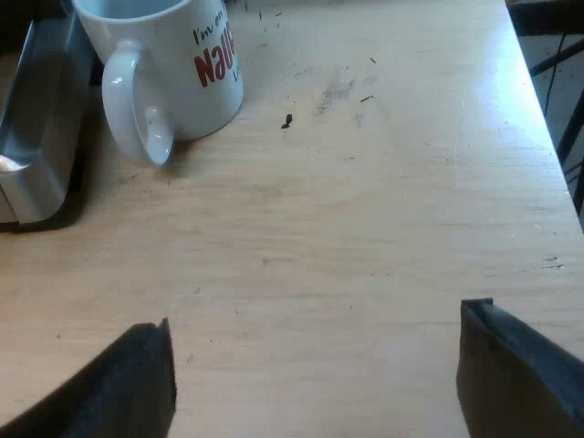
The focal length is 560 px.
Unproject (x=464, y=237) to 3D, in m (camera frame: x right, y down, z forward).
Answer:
(0.091, 0.005, 0.309)

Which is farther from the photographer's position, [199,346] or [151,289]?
[151,289]

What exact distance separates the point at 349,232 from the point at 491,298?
8.4cm

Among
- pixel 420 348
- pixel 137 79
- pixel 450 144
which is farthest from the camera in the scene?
pixel 450 144

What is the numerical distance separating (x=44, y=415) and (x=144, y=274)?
24.8 cm

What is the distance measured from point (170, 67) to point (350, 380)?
19.4 cm

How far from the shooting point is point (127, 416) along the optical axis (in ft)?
0.296

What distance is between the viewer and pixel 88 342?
0.299 metres

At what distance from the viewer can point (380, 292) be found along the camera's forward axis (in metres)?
0.297

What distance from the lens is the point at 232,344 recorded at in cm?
29.0

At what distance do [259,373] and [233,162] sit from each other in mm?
139

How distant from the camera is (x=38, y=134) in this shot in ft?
1.023

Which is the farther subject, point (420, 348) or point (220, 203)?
point (220, 203)

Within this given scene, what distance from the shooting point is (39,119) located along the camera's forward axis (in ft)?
1.042

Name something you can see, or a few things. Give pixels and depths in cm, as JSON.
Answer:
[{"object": "white mug", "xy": [182, 64], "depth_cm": 31.4}]

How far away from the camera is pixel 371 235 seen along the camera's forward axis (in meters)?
0.316

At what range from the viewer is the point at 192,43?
308 millimetres

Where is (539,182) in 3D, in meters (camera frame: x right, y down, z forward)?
(0.138, -0.027, 0.324)
